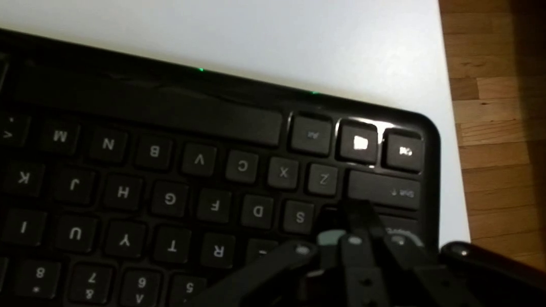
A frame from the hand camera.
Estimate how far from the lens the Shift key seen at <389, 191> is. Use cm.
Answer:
approximately 17.9 centimeters
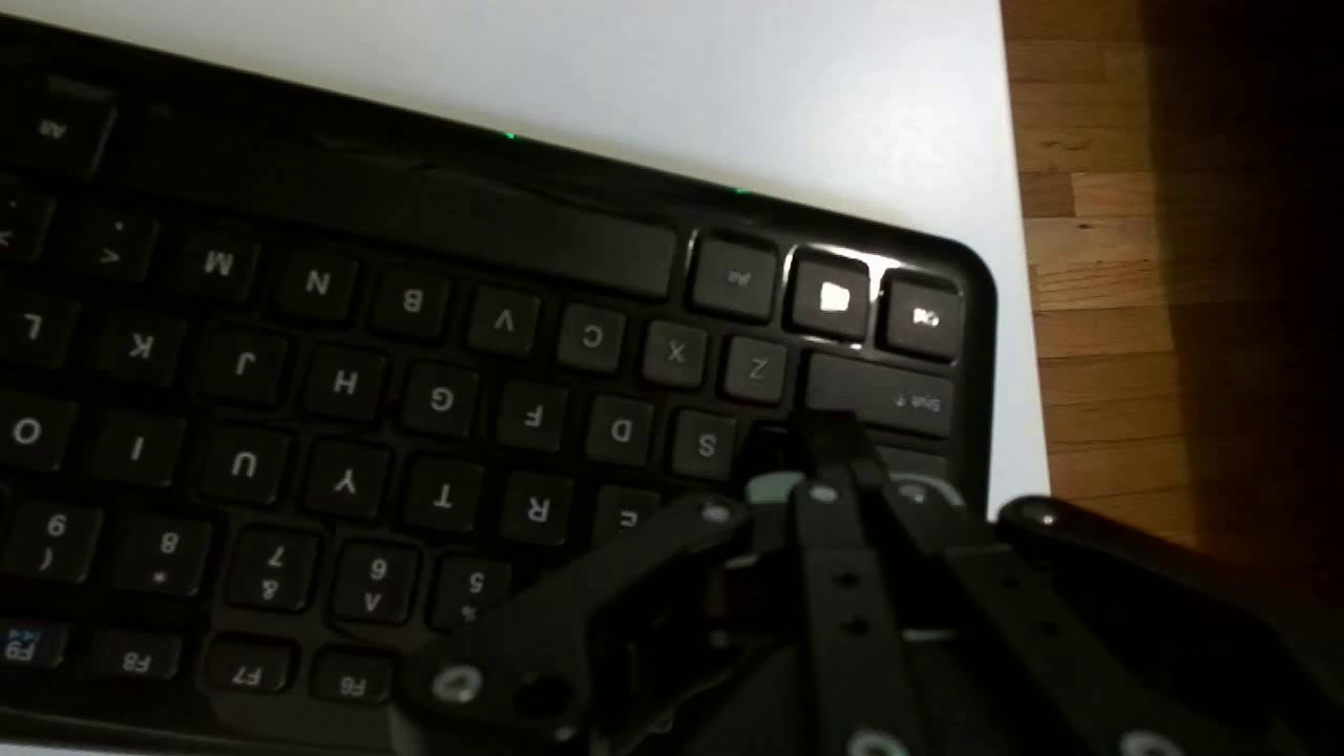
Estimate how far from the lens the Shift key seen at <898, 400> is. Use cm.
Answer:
approximately 18.1 centimeters
